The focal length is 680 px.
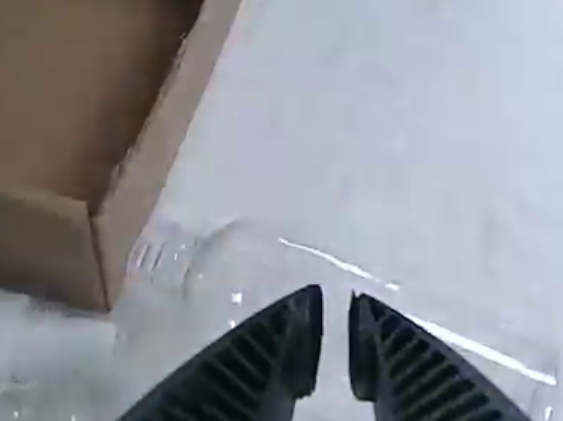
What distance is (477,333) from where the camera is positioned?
8.00 inches

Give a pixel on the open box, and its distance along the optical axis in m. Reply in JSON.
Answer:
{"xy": [161, 163], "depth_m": 0.209}

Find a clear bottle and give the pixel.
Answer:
[476,357]

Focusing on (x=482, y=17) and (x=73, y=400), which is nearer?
(x=73, y=400)

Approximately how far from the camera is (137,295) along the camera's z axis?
0.652 feet

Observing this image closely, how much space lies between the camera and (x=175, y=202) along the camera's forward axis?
21.7 centimetres

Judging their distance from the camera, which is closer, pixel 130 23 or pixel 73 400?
pixel 73 400

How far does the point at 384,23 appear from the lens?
276mm

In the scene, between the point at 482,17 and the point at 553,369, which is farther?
the point at 482,17

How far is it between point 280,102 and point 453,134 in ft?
0.212

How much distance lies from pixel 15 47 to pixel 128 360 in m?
0.119

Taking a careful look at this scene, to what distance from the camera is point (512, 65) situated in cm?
27.2

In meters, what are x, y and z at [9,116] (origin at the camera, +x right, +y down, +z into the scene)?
(-0.084, -0.029, 0.227)

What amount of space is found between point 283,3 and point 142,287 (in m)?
0.134

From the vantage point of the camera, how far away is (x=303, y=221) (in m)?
0.219

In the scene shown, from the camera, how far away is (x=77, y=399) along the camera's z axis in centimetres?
18.1

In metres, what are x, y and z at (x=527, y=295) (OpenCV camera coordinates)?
(0.080, 0.028, 0.213)

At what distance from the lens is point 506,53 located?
276 millimetres

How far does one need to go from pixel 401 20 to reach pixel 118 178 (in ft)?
0.510
